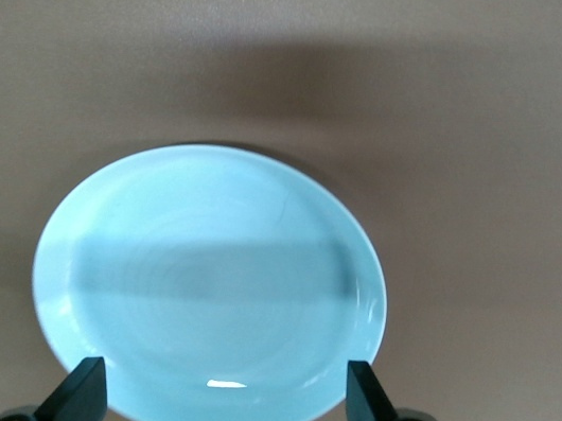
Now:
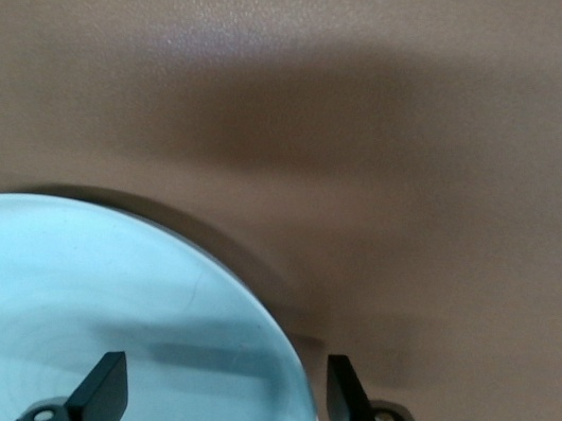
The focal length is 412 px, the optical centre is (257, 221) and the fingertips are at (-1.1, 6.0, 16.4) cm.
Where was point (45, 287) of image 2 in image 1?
[174, 221]
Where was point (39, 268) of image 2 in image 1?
[170, 206]
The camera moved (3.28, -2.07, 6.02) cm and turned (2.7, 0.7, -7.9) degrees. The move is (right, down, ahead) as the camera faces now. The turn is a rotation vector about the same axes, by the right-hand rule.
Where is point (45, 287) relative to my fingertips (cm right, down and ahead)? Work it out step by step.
Same point in image 1: (174, 221)
Lens distortion: small
Corrected for the turn = (174, 221) rotated by (-2.7, -0.7, 7.9) degrees = (168, 229)
Disparity in x = 168 - 45 = 123 px
Pixels from centre = 168 - 257 = -89 px
Depth = (focal length · move right - pixels from centre · move ahead) / disparity = (412 · 3.28 - (-89) · 6.02) / 123 = (1351.36 - (-535.78)) / 123 = 1887.14 / 123 = 15.3 cm
Right of the camera = (x - centre x) · depth / focal length = (45 - 257) · 15.3 / 412 = -7.9 cm
Down from the camera = (y - centre y) · depth / focal length = (287 - 221) · 15.3 / 412 = 2.5 cm
Offset = (right, down, depth) - fingertips = (-7.9, 2.5, 15.3) - (-1.1, 6.0, 16.4) = (-6.8, -3.5, -1.1) cm
If I closed now, would that point be between the fingertips? no
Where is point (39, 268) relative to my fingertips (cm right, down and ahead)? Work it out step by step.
Same point in image 1: (170, 206)
Lens distortion: small
Corrected for the turn = (170, 206) rotated by (-2.7, -0.7, 7.9) degrees = (166, 213)
Disparity in x = 166 - 39 = 127 px
Pixels from centre = 166 - 257 = -91 px
Depth = (focal length · move right - pixels from centre · move ahead) / disparity = (412 · 3.28 - (-91) · 6.02) / 127 = (1351.36 - (-547.82)) / 127 = 1899.18 / 127 = 15.0 cm
Right of the camera = (x - centre x) · depth / focal length = (39 - 257) · 15.0 / 412 = -7.9 cm
Down from the camera = (y - centre y) · depth / focal length = (268 - 221) · 15.0 / 412 = 1.7 cm
Offset = (right, down, depth) - fingertips = (-7.9, 1.7, 15.0) - (-1.1, 6.0, 16.4) = (-6.8, -4.3, -1.4) cm
If I closed now, would that point be between the fingertips? no
